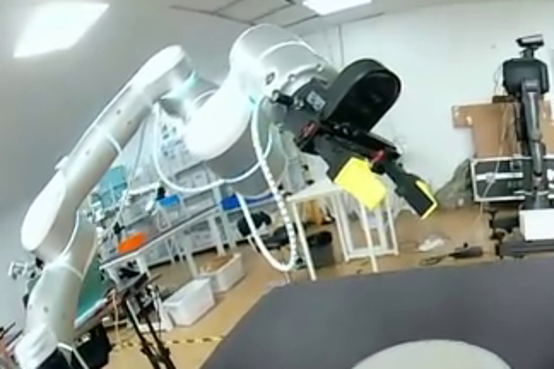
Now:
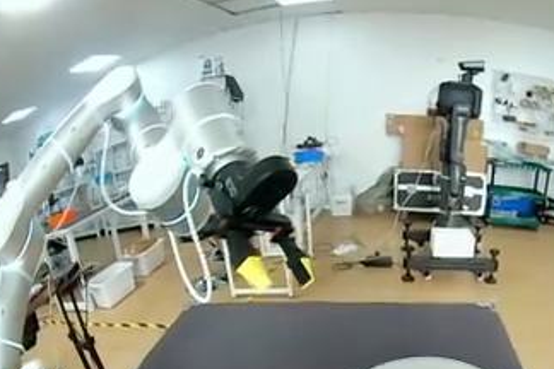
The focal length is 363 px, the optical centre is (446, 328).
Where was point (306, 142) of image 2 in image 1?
hidden
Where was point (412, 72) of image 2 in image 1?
[469, 62]
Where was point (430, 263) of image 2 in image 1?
[523, 247]
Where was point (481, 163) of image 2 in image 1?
out of view
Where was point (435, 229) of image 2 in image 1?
[523, 213]
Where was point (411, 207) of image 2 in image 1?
[492, 197]
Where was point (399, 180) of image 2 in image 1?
[476, 170]
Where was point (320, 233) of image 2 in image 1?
[403, 232]
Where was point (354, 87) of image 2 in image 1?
[413, 85]
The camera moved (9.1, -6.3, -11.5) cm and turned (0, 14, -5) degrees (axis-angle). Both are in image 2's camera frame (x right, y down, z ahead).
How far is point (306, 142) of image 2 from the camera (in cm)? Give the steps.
In image 1: hidden, so can't triangulate
Estimated depth ≈ 319.4 cm
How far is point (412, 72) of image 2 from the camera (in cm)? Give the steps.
In image 1: (469, 62)
Lens distortion: too large to triangulate
Estimated depth ≈ 333.0 cm
